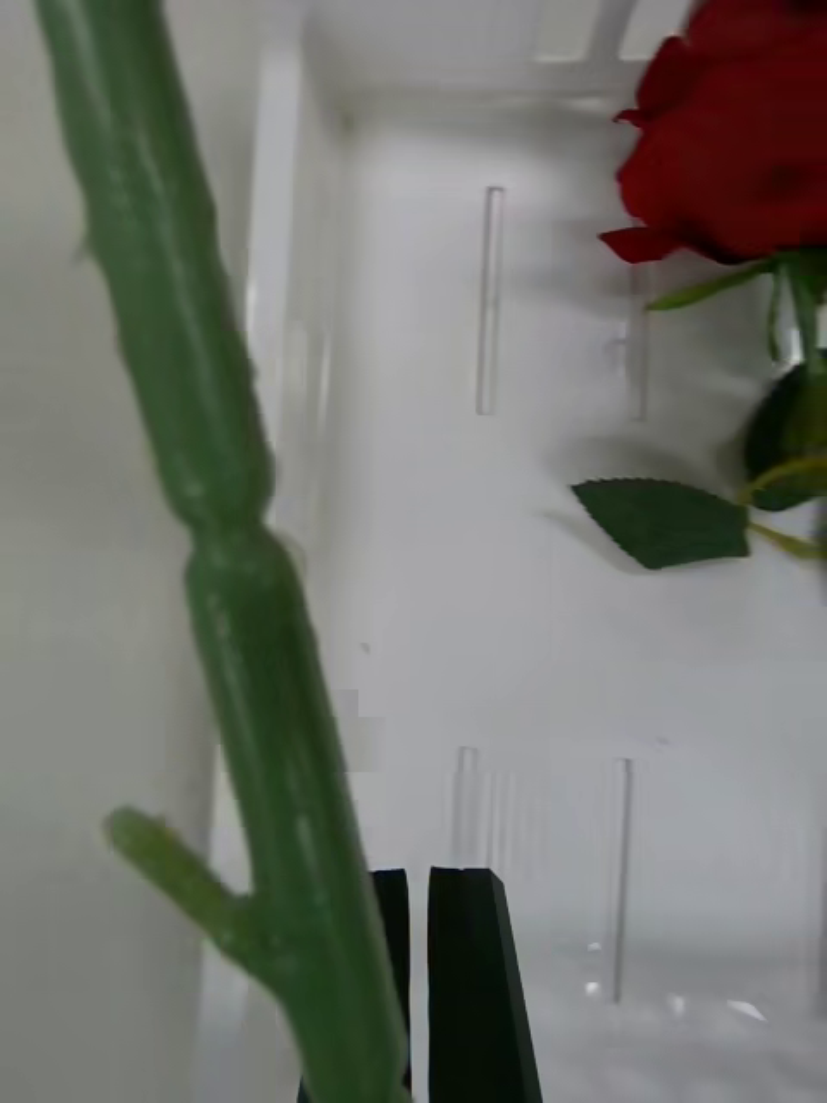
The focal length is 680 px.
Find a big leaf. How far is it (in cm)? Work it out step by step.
Position in the image: (650, 523)
Edge pixels: (598, 524), (746, 524)
Size in pixels = 746 - 598 = 148 px
Actual size ~ 4.4 cm
Distance from the camera = focal length * actual size / size in pixels = 680 * 4.4 / 148 = 20.2 cm
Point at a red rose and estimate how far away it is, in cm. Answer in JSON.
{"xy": [733, 135], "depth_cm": 15.7}
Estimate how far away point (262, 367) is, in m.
0.191
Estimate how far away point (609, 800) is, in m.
0.210
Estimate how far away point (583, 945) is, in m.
0.208
